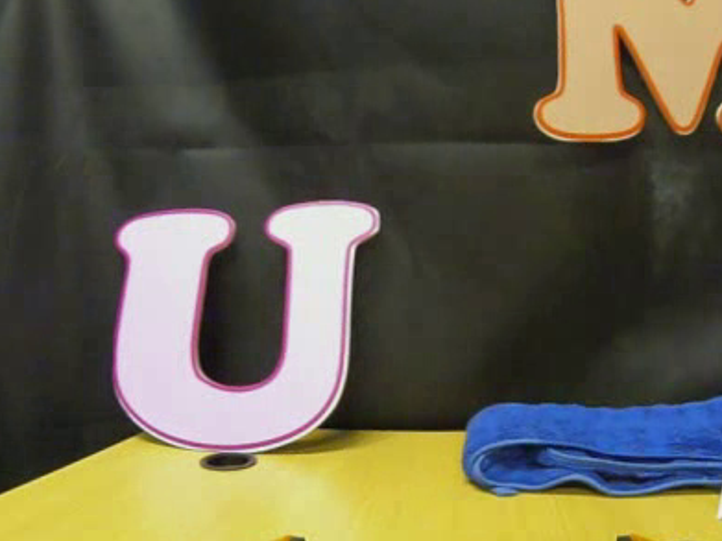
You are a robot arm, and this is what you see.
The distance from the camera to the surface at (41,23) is 66 centimetres.
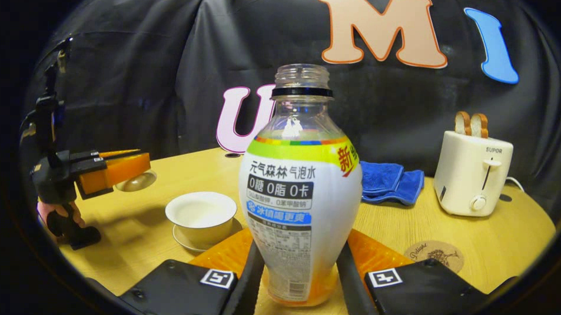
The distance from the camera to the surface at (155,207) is 32 centimetres.
